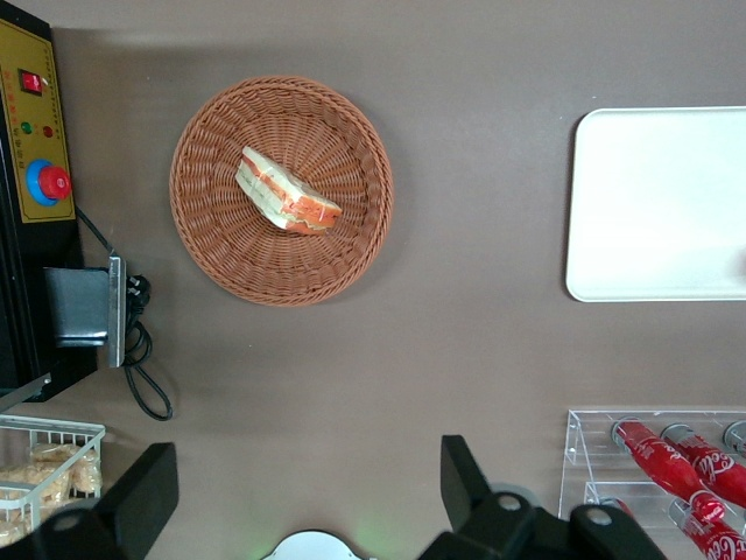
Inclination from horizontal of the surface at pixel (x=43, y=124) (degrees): 86
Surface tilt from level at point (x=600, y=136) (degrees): 0
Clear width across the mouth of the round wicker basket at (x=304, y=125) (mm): 270
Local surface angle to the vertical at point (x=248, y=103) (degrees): 33
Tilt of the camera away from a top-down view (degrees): 11
